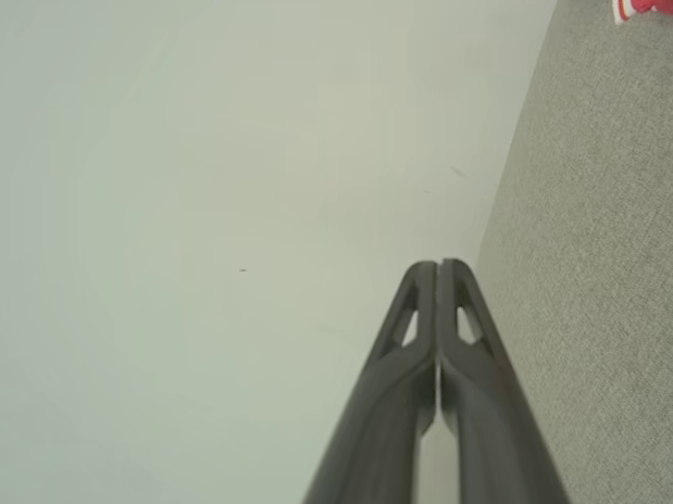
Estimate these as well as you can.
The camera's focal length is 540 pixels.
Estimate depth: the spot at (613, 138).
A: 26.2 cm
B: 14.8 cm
A: 26.2 cm
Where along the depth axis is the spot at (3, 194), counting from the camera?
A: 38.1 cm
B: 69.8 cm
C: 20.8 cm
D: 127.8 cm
B: 69.8 cm
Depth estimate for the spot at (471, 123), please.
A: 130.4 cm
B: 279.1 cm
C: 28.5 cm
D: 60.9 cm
D: 60.9 cm
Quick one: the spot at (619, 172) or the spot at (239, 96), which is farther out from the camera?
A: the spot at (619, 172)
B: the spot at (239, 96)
B: the spot at (239, 96)
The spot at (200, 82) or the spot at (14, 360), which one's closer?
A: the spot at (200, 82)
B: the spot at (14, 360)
A: the spot at (200, 82)
